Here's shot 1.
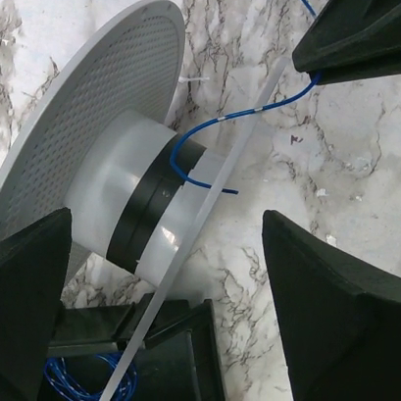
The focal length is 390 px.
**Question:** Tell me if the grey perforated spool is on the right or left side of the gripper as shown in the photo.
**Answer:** Left.

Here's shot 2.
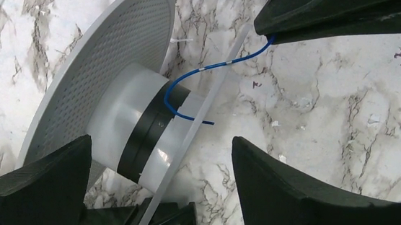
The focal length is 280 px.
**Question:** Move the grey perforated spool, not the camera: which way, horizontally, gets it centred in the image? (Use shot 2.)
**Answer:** Right.

